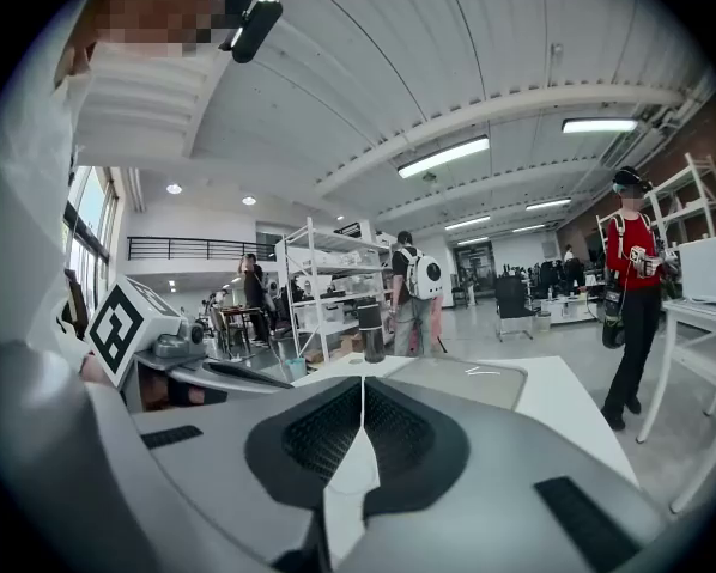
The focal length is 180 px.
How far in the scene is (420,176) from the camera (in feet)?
9.392

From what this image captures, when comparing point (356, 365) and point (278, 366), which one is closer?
point (356, 365)

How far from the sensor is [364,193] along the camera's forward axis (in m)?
3.347

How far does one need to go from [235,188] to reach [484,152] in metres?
7.431

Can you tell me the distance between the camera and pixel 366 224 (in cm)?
404.2

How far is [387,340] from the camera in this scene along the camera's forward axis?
3200 mm

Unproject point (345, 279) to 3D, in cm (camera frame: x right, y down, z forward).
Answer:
(-20.6, -11.7, 293.2)

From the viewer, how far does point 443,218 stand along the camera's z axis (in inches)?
194.18

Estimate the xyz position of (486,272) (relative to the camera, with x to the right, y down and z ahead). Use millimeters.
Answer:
(4195, -478, 5122)

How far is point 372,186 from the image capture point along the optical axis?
3128 mm

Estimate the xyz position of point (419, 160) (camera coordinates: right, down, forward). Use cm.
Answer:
(77.2, -160.5, 195.8)

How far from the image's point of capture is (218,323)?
2.486 m

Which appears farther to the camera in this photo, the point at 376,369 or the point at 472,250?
the point at 472,250

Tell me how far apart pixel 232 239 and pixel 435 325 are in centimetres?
823.3

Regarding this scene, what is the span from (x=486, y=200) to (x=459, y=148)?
297.9 centimetres

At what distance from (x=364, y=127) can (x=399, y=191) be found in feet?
5.946

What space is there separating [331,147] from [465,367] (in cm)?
271.8

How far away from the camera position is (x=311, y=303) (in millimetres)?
2119

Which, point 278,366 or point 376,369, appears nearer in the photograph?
point 376,369

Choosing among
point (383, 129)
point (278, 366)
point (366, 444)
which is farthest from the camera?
point (278, 366)

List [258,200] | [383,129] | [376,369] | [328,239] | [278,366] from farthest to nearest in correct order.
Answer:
[258,200] > [328,239] > [278,366] > [383,129] > [376,369]

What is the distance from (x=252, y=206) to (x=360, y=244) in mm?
6582

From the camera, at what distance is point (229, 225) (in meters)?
6.622
